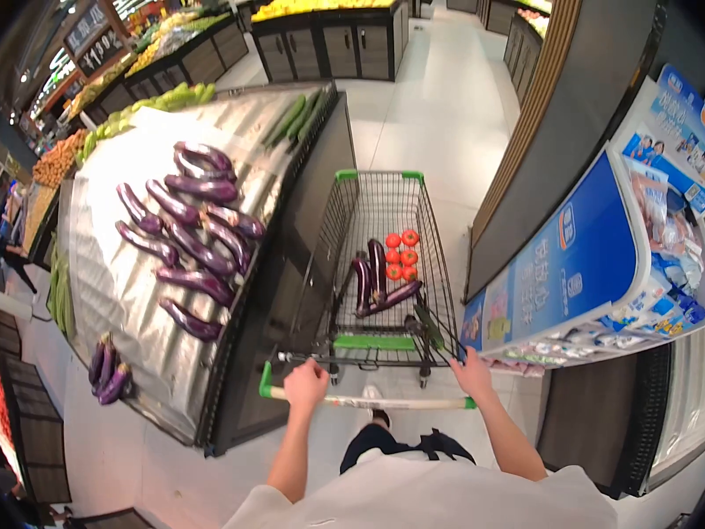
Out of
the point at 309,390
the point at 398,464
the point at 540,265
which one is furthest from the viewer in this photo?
the point at 540,265

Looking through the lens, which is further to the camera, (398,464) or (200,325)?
(200,325)

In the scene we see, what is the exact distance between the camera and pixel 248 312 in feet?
2.575

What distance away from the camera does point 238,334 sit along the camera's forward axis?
743 millimetres

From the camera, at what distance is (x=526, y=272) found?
721 millimetres

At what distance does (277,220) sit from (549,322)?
0.844 meters

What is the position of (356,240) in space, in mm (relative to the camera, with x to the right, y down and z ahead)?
(19, -109, 1251)

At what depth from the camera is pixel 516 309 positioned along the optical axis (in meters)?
0.746

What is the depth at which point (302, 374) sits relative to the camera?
0.582m

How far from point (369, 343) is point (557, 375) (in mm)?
1226

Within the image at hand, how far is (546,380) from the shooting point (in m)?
1.188

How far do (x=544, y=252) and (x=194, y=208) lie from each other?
3.439ft

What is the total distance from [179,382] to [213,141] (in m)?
0.816

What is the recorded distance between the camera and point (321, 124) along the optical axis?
3.358 ft

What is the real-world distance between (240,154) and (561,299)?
1.071 metres

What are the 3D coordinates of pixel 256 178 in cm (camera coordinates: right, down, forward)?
(-33.2, -29.8, 86.3)

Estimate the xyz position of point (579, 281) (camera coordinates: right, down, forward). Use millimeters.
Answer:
(483, 33, 427)

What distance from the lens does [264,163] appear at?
2.913 feet

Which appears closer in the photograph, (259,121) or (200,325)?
(200,325)

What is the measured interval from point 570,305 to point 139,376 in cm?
123.4

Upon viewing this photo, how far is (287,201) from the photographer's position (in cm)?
87.8

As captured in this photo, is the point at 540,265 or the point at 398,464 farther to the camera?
the point at 540,265

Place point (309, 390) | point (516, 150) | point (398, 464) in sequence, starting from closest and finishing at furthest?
1. point (398, 464)
2. point (309, 390)
3. point (516, 150)
